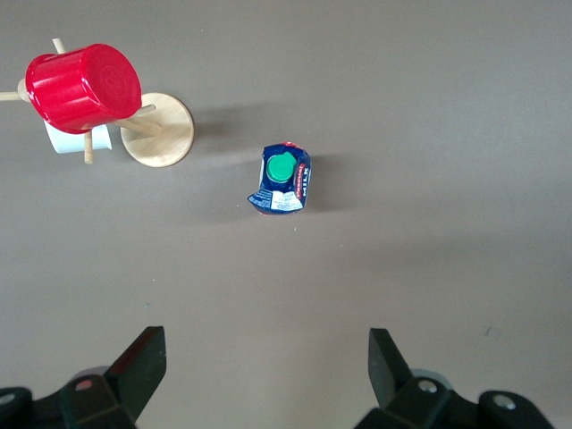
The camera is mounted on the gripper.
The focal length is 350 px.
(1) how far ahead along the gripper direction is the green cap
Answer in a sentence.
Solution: Along the tool axis, the green cap sits beyond the tool tip by 25.4 cm.
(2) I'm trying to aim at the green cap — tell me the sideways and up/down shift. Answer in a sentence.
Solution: For a straight-on approach to the green cap, shift the end effector 0.1 cm right and 10.2 cm up.
